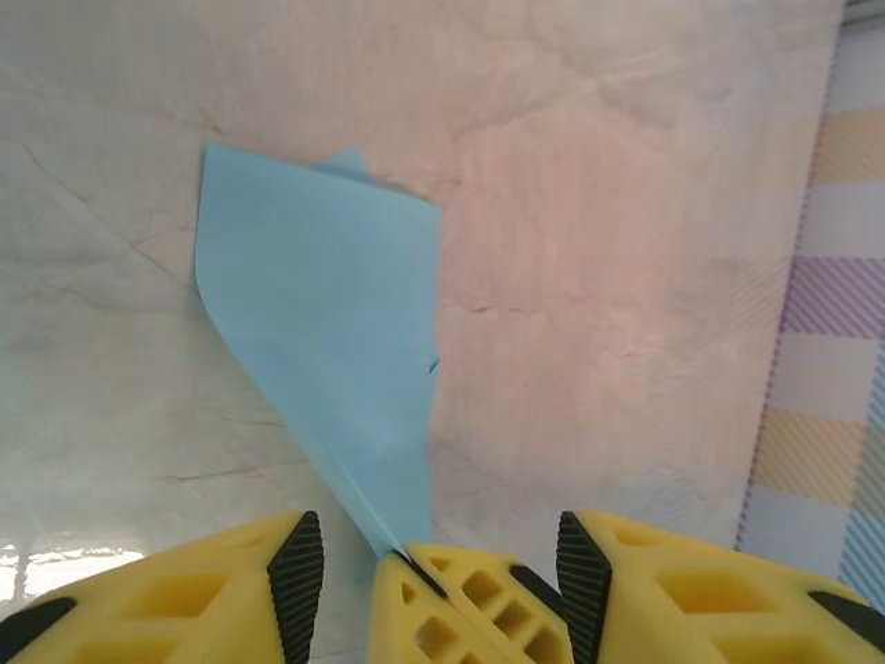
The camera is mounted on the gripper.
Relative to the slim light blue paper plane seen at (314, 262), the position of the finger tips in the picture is lower.
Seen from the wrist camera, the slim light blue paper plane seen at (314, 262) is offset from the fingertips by 40 mm to the left.
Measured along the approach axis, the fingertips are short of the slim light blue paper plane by 101 mm.
